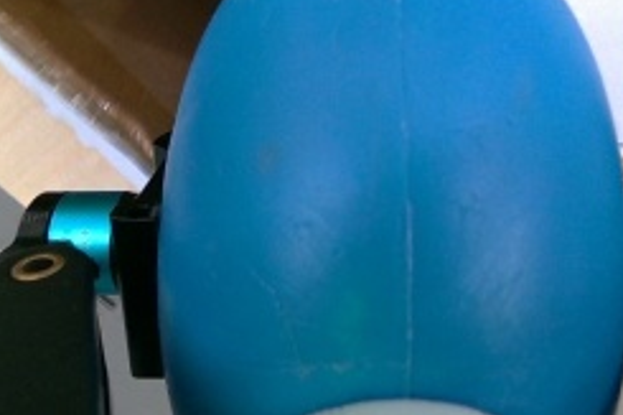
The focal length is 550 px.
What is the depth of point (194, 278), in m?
0.07
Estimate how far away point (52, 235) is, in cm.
8.7
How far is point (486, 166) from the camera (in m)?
0.07
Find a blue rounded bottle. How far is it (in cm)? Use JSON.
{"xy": [395, 192], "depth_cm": 6.6}
